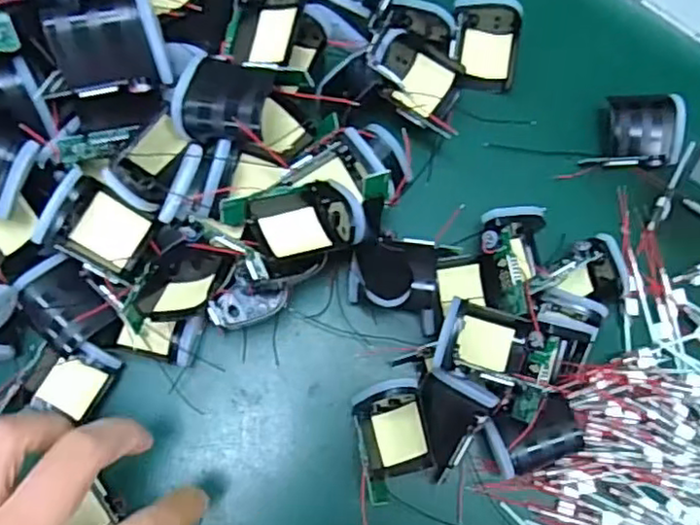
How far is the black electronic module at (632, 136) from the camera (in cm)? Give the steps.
Edge pixels: (578, 162), (678, 162)
Physical span ≈ 5.3 cm
Apparent span = 678 - 578 = 100 px
Focal length ≈ 660 px
Depth = focal length · physical span / apparent span = 660 · 5.3 / 100 = 35.0 cm
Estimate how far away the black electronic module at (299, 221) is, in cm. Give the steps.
Edge pixels: (247, 227), (364, 208)
Physical span ≈ 5.1 cm
Apparent span = √((364 - 247)² + (227 - 208)²) = 119 px
Depth = focal length · physical span / apparent span = 660 · 5.1 / 119 = 28.3 cm
